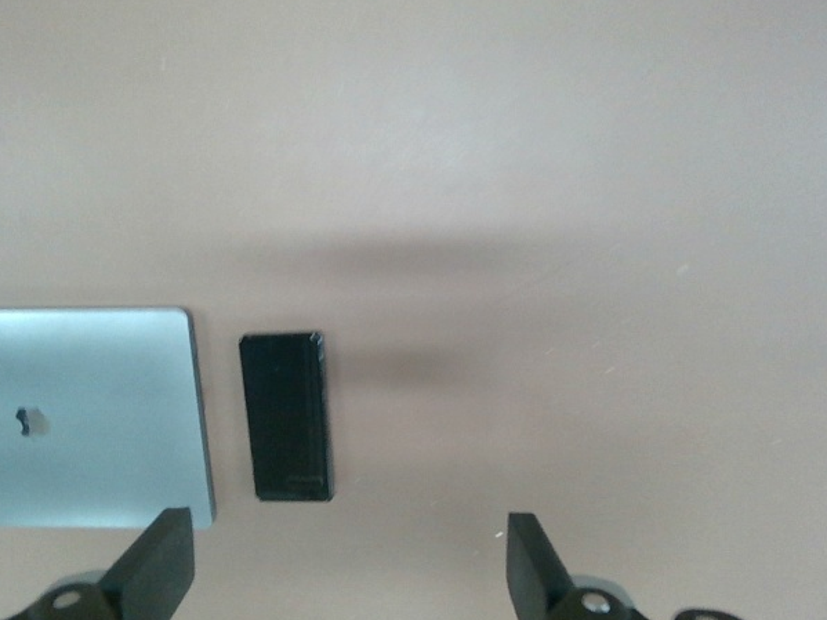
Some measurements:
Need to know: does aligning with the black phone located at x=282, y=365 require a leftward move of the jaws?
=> Yes
